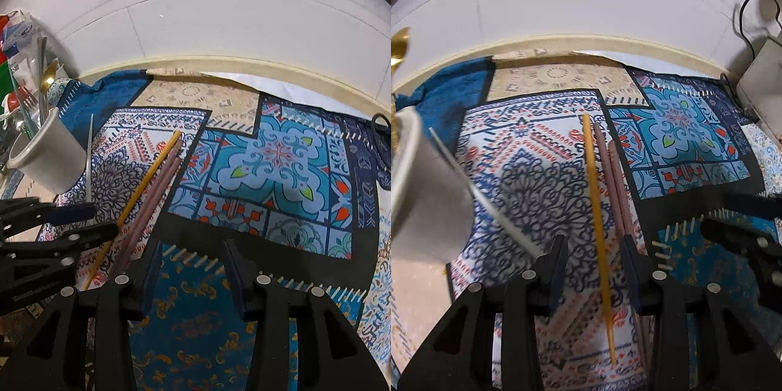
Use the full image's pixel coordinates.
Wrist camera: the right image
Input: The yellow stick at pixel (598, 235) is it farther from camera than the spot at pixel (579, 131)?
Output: no
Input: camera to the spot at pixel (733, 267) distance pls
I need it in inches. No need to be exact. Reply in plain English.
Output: The depth of the spot at pixel (733, 267) is 5 in.
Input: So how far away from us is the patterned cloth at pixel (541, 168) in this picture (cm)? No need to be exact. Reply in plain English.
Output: Relative to the camera, the patterned cloth at pixel (541, 168) sits at a depth of 16 cm.
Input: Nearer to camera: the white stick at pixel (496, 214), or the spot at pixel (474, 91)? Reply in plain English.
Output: For the white stick at pixel (496, 214) versus the spot at pixel (474, 91), closer to the camera is the white stick at pixel (496, 214).
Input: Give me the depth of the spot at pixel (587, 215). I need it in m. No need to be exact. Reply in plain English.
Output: The distance from the camera to the spot at pixel (587, 215) is 0.15 m.
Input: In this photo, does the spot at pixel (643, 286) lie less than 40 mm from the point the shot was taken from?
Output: no
